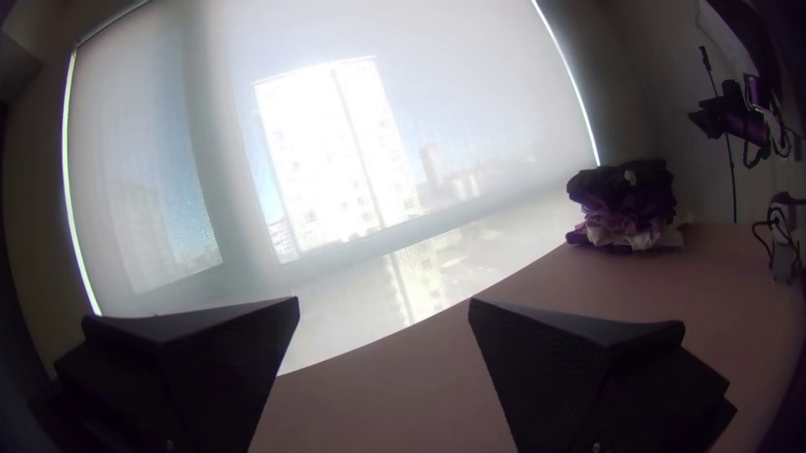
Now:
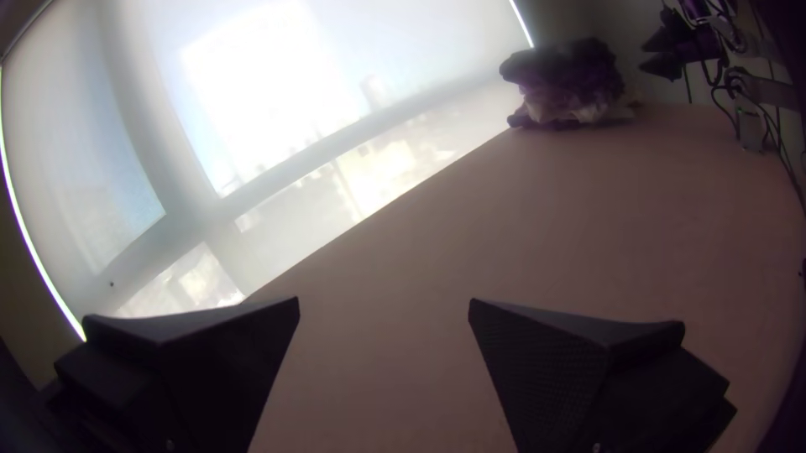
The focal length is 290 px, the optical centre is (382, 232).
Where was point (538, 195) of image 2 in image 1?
hidden
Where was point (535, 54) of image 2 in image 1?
[601, 176]
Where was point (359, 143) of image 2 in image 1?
[421, 239]
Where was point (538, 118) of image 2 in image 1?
[595, 241]
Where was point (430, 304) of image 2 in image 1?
[470, 429]
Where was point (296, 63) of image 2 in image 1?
[376, 150]
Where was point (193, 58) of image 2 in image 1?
[276, 120]
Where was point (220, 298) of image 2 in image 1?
hidden
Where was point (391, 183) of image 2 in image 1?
[445, 283]
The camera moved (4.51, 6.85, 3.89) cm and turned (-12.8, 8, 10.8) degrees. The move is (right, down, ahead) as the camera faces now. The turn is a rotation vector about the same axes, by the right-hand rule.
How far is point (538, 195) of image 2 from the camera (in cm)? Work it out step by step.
In image 1: hidden, so can't triangulate
Estimated depth ≈ 35.5 cm
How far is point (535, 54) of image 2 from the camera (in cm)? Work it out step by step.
In image 1: (601, 176)
Lens distortion: too large to triangulate
Estimated depth ≈ 53.3 cm
